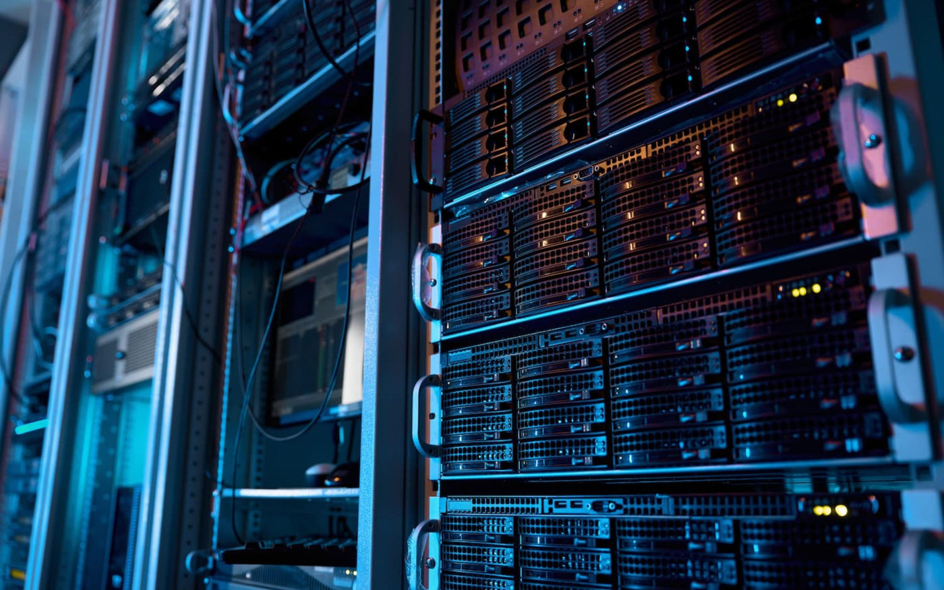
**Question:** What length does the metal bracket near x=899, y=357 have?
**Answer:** 0.138m or so.

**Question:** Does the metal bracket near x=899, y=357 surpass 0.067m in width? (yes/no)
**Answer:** No

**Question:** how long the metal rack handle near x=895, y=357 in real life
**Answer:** Looks like 0.091m.

